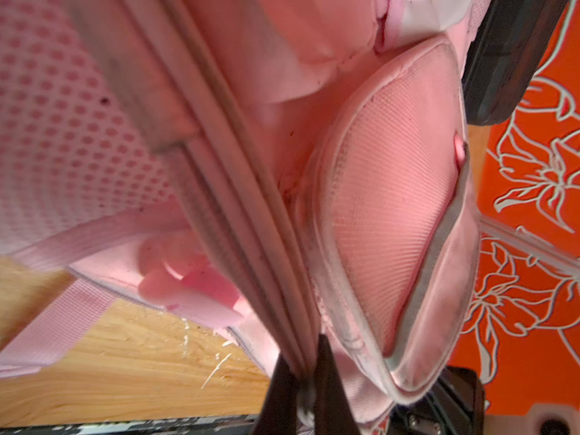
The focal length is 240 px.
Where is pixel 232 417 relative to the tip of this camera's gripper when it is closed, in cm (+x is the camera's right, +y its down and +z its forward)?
(-9.1, 23.7, 29.1)

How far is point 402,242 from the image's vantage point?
0.424 ft

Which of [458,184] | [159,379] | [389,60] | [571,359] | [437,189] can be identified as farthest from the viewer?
[571,359]

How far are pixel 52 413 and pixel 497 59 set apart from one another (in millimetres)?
536

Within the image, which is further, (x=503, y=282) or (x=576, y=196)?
(x=503, y=282)

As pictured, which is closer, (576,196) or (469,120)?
(469,120)

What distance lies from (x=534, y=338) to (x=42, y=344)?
37.29 inches

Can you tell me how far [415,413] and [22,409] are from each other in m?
0.307

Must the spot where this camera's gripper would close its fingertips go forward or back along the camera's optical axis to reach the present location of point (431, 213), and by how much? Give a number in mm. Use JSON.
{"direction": "forward", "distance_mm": 58}

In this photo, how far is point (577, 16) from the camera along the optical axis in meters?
0.326

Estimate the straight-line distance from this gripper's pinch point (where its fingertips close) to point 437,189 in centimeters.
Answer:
13.2

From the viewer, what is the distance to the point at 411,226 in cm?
13.6

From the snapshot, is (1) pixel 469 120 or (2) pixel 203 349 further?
(1) pixel 469 120

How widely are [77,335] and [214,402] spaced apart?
0.711 ft

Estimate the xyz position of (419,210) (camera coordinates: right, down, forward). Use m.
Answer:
(0.078, -0.004, 0.142)

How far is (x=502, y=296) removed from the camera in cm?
68.6

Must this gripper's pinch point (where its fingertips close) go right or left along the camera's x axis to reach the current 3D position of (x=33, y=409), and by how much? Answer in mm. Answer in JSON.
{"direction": "left", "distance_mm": 194}

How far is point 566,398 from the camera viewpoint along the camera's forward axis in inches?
21.36

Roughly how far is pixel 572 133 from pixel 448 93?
506 mm

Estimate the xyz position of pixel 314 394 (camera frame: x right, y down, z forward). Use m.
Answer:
(0.008, 0.049, 0.074)

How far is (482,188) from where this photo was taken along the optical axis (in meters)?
0.694

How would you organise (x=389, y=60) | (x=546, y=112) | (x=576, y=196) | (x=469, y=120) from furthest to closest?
(x=576, y=196)
(x=546, y=112)
(x=469, y=120)
(x=389, y=60)

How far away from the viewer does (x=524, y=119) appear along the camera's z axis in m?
0.477

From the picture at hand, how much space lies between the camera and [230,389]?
346mm

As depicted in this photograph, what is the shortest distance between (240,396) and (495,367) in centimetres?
67.9

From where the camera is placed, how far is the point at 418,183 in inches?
5.47

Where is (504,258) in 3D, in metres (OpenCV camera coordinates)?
(0.673, 0.119, 0.728)
